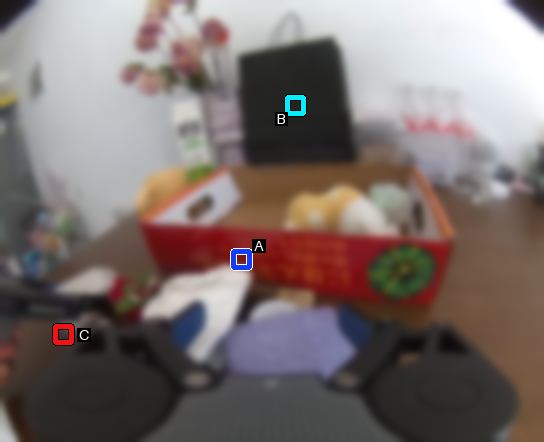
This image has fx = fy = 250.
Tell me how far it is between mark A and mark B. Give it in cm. 43.3 centimeters
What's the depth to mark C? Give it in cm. 21.8 centimeters
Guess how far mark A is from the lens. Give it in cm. 24.3 centimeters
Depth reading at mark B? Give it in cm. 51.0 centimeters
